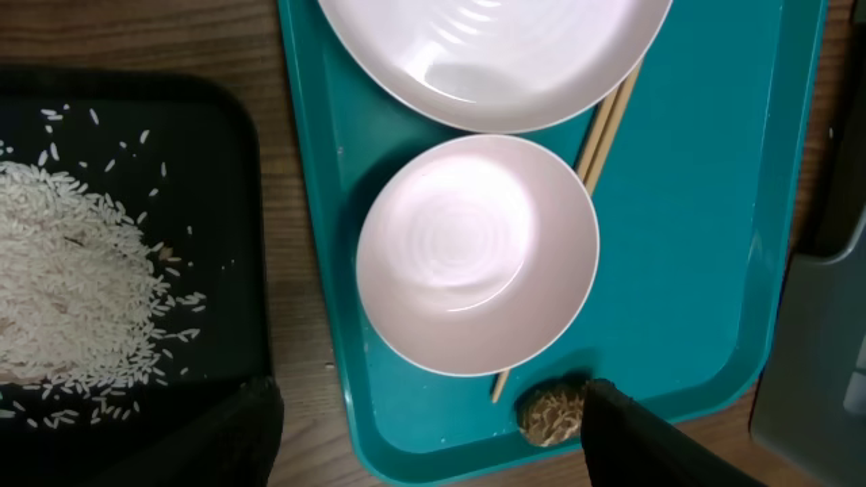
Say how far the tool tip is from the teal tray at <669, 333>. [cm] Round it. approximately 27 cm
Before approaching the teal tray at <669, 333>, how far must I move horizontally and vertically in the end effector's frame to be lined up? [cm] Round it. right by 17 cm, then down by 12 cm
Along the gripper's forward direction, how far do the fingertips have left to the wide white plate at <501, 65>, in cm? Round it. approximately 17 cm
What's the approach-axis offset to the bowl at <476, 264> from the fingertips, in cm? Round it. approximately 15 cm
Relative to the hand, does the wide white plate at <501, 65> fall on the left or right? right
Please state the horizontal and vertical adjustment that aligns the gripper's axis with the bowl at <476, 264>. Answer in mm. right by 24 mm, then down by 48 mm
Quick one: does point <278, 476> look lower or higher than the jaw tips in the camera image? lower
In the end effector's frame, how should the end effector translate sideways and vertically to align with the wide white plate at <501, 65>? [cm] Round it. right by 3 cm, then up by 6 cm
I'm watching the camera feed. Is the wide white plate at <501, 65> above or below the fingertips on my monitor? above
